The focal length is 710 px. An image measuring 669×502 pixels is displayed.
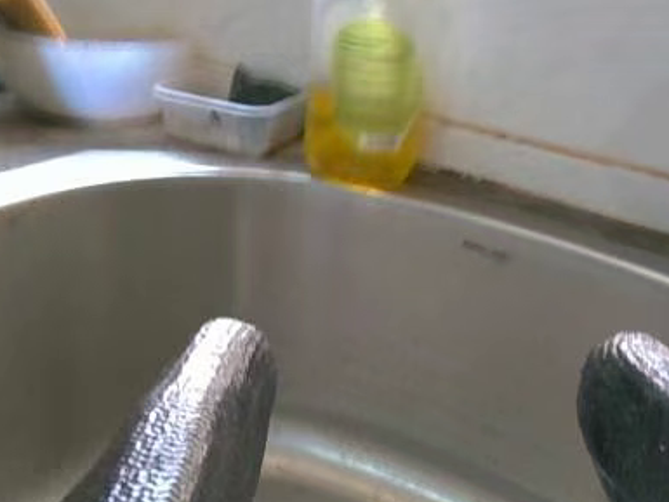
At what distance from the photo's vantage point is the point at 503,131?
0.420 metres

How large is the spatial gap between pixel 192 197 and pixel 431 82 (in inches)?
6.05

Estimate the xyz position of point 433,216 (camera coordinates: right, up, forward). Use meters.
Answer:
(0.056, 0.019, 0.396)

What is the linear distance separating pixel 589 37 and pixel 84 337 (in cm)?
31.7

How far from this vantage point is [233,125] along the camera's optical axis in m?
0.425

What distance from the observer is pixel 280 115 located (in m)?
0.435

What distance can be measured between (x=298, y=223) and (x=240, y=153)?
0.185ft

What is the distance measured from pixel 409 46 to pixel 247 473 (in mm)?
326

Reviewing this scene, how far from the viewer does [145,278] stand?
1.330ft

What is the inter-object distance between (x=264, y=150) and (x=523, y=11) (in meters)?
0.167

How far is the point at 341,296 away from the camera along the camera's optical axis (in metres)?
0.429

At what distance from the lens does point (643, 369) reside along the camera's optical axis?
83mm

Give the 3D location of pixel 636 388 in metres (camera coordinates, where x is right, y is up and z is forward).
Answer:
(0.036, -0.017, 0.083)

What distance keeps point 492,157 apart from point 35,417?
0.297 m

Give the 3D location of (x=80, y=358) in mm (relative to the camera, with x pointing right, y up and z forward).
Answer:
(-139, -60, 394)

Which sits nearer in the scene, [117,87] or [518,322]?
[518,322]

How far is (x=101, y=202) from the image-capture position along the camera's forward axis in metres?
0.381

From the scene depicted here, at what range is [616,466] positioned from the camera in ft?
0.293

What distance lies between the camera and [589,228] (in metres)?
0.387
